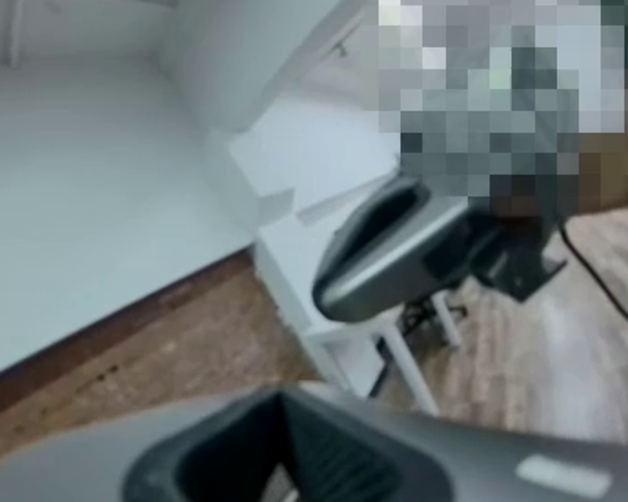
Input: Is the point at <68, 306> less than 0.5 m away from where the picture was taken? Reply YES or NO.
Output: NO
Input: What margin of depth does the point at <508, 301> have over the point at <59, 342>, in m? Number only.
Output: 1.16
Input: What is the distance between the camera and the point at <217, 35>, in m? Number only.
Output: 1.39
